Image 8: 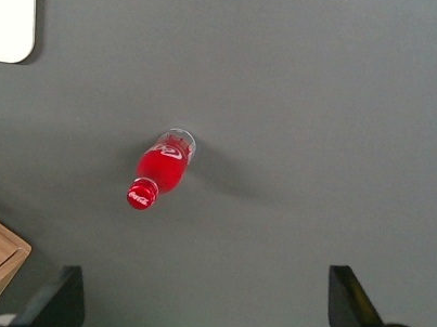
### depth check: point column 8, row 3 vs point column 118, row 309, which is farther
Point column 118, row 309

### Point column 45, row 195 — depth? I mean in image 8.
0.644 m

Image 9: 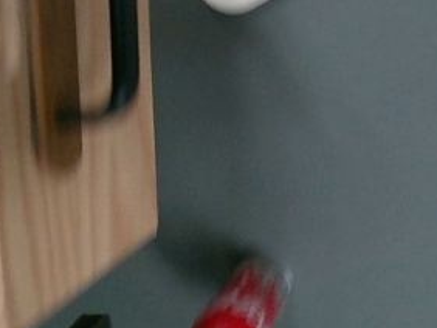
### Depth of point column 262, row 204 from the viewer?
0.523 m

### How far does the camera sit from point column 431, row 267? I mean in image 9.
0.490 m

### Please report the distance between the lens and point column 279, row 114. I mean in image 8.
0.574 m

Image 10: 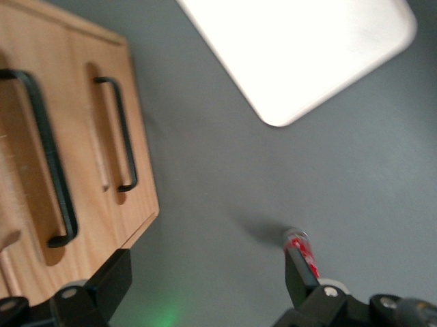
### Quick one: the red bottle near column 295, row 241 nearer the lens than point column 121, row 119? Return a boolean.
False

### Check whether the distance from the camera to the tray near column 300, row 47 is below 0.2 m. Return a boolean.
False

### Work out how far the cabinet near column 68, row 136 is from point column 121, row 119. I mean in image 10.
0.085 m

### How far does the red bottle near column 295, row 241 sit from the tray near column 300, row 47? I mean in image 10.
0.348 m

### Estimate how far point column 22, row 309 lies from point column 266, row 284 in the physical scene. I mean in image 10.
0.550 m

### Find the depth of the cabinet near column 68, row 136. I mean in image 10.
0.307 m

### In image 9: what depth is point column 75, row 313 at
0.602 m

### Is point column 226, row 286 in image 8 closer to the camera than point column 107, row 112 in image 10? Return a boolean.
False

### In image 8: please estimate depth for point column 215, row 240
0.644 m

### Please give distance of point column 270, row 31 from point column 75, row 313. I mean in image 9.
0.325 m

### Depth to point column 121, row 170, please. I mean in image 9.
0.313 m

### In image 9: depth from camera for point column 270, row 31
0.490 m

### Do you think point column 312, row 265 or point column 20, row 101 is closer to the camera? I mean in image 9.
Point column 20, row 101

